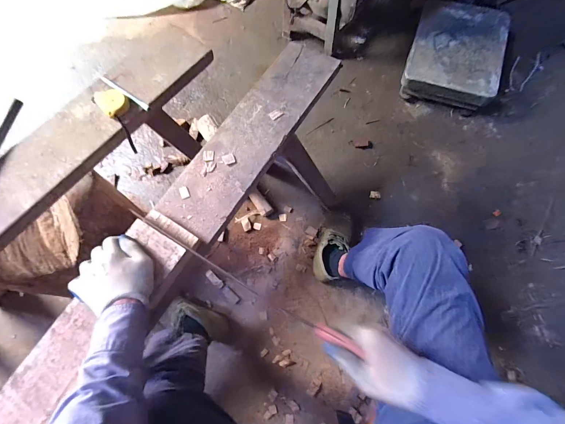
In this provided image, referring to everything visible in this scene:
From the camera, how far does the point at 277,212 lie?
100.6 centimetres

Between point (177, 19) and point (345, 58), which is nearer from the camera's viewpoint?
point (345, 58)

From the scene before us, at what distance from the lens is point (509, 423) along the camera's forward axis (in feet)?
1.02

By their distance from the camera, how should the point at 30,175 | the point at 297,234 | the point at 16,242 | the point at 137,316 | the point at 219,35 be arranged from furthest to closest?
1. the point at 219,35
2. the point at 297,234
3. the point at 16,242
4. the point at 30,175
5. the point at 137,316

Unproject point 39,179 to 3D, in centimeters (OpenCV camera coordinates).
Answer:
(-48.1, -6.3, 56.2)

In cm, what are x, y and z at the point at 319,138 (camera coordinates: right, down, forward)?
(14.6, -28.9, 111.3)

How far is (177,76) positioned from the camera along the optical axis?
0.64 metres

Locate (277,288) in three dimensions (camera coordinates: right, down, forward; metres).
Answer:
(-0.015, 0.248, 0.914)

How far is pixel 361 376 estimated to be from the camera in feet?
1.16

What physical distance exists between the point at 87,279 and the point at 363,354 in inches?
16.43

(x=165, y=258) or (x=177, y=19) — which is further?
(x=177, y=19)

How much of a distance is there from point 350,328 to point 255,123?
661 mm

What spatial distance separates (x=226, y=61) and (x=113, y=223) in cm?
89.8

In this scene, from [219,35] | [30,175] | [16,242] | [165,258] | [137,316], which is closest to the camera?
[137,316]

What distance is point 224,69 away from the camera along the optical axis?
125.2cm

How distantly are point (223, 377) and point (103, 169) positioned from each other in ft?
2.94

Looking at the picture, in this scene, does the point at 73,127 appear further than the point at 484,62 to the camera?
No

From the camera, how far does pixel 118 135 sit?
1.984 ft

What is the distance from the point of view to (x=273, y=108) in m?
0.58

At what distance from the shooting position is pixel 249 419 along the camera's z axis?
0.79 meters

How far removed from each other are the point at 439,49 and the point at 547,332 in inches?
38.94

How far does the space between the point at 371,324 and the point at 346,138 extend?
0.67m

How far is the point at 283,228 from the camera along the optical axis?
98.5cm
